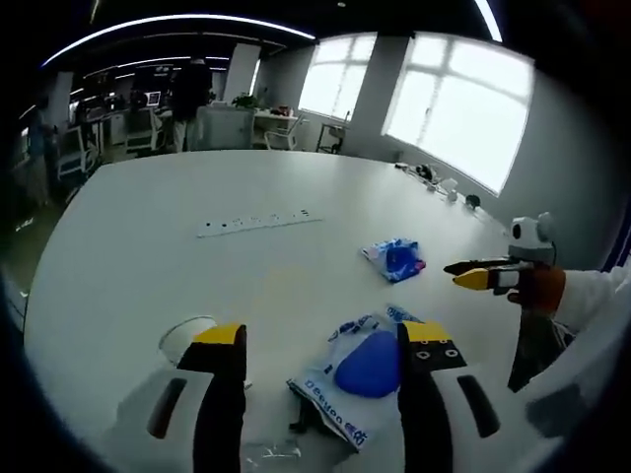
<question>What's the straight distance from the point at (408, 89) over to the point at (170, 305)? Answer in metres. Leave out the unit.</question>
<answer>3.061</answer>
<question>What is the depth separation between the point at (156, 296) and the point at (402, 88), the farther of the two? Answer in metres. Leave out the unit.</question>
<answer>1.926</answer>
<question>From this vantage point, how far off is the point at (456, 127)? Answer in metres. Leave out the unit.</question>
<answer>1.753</answer>
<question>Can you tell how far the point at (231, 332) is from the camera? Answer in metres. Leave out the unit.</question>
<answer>0.089</answer>
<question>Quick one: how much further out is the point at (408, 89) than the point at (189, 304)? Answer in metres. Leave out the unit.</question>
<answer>1.850</answer>
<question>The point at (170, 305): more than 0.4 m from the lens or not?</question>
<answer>no</answer>
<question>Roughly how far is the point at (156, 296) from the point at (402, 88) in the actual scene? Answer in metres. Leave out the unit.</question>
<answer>3.117</answer>
